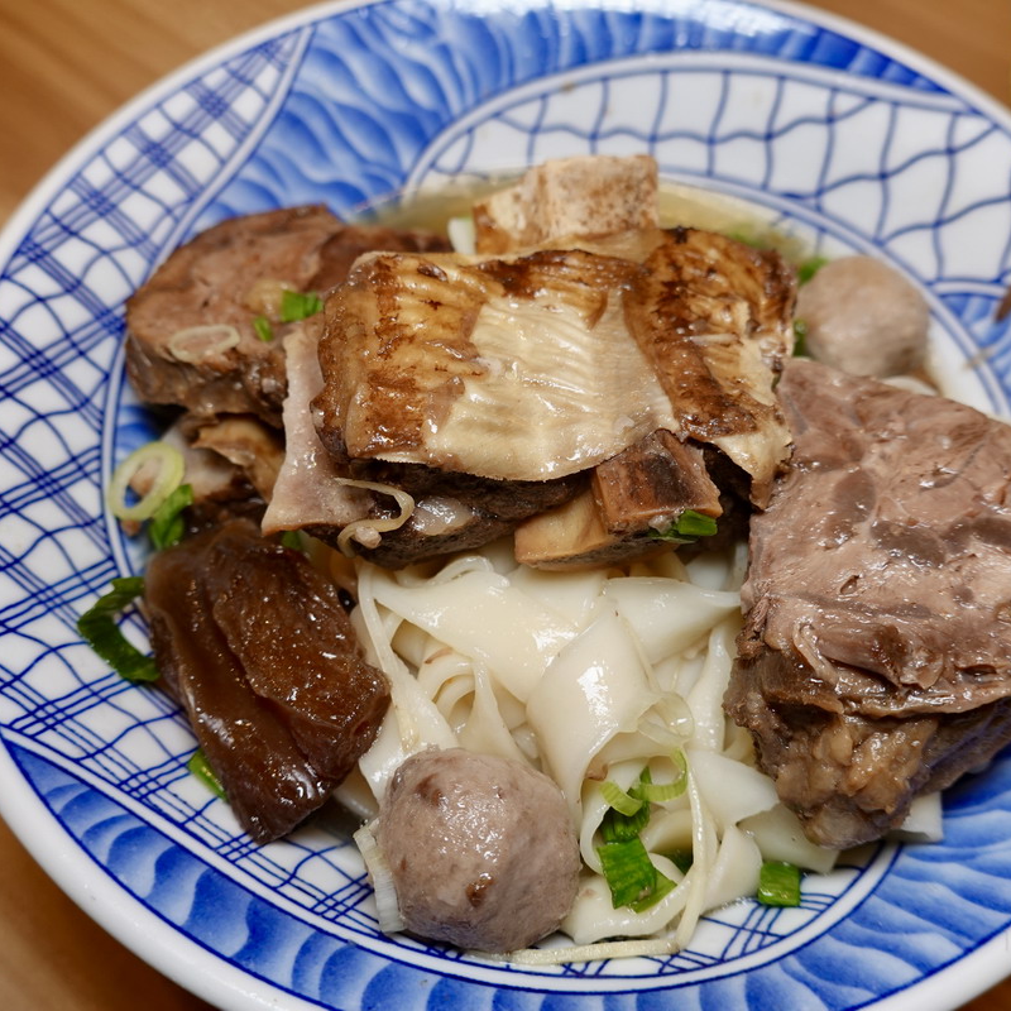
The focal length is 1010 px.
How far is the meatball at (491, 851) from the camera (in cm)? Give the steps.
Opposite edges: (377, 845), (578, 845)
Physical span ≈ 3.3 cm
Span in pixels = 578 − 377 = 201 px
Depth = focal length × physical span / span in pixels = 1010 × 3.3 / 201 = 16.6 cm
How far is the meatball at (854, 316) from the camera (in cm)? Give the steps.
Opposite edges: (795, 316), (929, 316)
Physical span ≈ 3.1 cm
Span in pixels = 929 − 795 = 134 px
Depth = focal length × physical span / span in pixels = 1010 × 3.1 / 134 = 23.4 cm
